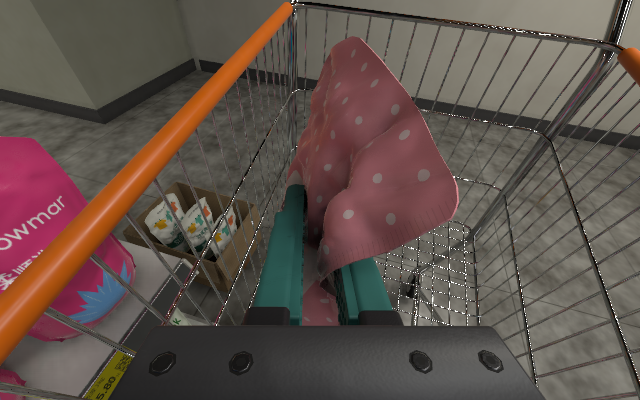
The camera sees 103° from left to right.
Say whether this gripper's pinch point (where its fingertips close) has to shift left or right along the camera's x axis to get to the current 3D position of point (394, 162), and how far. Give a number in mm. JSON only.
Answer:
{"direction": "right", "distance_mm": 27}

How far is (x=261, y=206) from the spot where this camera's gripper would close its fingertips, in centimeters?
120.6

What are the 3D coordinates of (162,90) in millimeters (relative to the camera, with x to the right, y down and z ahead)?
(-1312, -912, 2140)

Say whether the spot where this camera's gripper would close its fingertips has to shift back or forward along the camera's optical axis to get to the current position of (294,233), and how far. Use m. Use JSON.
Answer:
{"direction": "back", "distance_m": 0.057}

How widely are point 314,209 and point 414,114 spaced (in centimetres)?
6.4

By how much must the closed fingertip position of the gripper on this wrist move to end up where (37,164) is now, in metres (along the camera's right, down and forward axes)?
(-0.318, -0.038, 0.124)

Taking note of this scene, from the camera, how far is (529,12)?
1.579 meters

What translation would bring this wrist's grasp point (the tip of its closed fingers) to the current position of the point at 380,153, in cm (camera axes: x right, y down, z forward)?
(2.4, -1.4, -8.0)

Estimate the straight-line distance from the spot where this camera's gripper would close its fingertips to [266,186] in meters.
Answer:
1.306

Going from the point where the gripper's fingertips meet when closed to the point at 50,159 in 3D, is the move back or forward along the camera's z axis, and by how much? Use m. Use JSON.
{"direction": "forward", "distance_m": 0.136}

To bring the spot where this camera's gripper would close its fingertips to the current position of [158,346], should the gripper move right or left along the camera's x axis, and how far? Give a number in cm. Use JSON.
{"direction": "left", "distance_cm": 3.1}

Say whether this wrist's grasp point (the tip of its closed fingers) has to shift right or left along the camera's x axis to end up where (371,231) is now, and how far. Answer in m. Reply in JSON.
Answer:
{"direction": "right", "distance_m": 0.020}

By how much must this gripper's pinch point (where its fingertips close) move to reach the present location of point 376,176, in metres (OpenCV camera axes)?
(0.022, -0.006, -0.081)

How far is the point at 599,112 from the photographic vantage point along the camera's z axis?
1.838 metres

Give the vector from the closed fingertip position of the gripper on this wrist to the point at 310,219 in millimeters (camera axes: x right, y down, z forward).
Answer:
(-2, 12, -39)

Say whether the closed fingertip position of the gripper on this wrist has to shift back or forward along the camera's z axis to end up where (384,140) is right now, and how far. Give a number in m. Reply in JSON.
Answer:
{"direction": "back", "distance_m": 0.079}

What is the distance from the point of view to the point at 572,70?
171.7 centimetres

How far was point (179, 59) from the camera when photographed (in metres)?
2.254

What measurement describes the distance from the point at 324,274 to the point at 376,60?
0.089 meters

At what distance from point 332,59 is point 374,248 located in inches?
4.51
